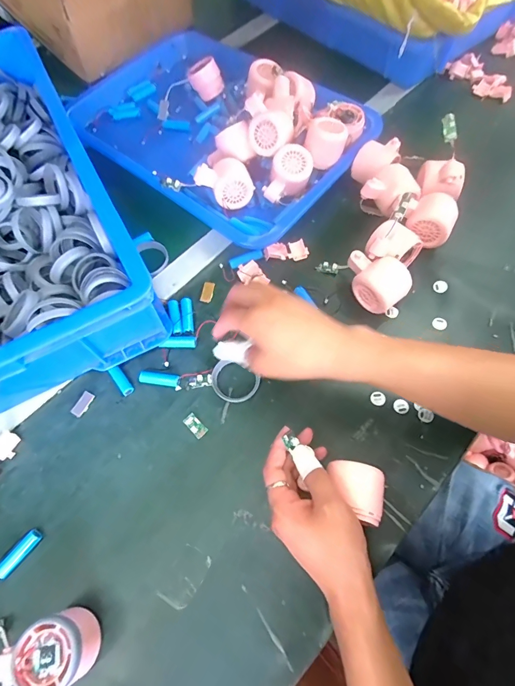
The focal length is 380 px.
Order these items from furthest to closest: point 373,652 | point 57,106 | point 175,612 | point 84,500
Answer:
1. point 57,106
2. point 84,500
3. point 175,612
4. point 373,652

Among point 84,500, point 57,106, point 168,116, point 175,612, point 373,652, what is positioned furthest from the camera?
point 168,116

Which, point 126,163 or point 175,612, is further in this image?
point 126,163

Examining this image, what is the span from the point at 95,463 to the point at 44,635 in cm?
16.0

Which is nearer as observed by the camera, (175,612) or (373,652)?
(373,652)

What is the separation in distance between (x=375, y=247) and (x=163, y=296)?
287 millimetres

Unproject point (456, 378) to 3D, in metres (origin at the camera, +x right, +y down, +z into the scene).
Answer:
(0.176, 0.031, 0.341)

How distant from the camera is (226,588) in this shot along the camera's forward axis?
0.38m

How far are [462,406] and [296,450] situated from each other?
15.9 cm

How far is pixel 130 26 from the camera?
696 mm

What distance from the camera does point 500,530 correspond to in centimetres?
47.6

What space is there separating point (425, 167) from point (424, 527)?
1.575 ft

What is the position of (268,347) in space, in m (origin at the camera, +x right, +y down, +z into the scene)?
(0.010, 0.004, 0.365)

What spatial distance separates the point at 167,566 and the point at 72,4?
836 millimetres

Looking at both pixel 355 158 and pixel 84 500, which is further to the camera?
pixel 355 158

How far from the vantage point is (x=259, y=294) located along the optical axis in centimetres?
39.2

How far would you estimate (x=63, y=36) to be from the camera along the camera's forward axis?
661mm

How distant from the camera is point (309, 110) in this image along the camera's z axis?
0.60 m

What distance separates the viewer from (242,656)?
35.6 centimetres

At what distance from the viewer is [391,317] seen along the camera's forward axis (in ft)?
1.63

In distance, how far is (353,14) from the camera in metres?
0.64

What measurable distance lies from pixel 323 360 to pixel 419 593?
34.8cm

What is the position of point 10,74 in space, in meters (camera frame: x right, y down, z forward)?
(-0.401, -0.437, 0.625)
